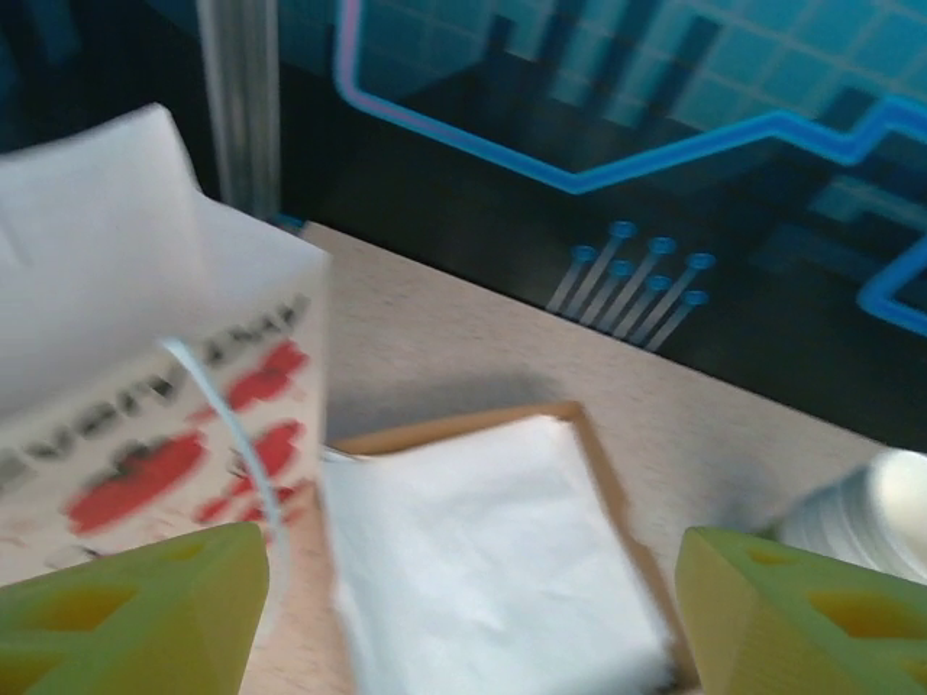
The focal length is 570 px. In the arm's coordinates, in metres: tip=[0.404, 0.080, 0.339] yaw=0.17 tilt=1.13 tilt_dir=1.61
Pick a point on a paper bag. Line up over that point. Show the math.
Paper bag: at (132, 391)
Going straight down, the gripper lands: below the image
Gap right in the image ≈ -0.089 m
Gap up in the image ≈ 0.065 m
Image right, in the arm's axes = (cos(yaw), sin(yaw)) = (cos(0.17), sin(0.17)) = (0.986, 0.169)
Image up, in the arm's axes = (-sin(yaw), cos(yaw)) = (-0.169, 0.986)
Move = gap right × image right + gap up × image up = -0.089 × (0.986, 0.169) + 0.065 × (-0.169, 0.986) = (-0.099, 0.049) m
Target = tip + move = (0.404, 0.080) + (-0.099, 0.049) = (0.305, 0.129) m
Length of the move = √((-0.099)² + 0.049²) = 0.110 m
Lined up to begin with (within 0.02 m)? 0.110 ≥ 0.02, so no
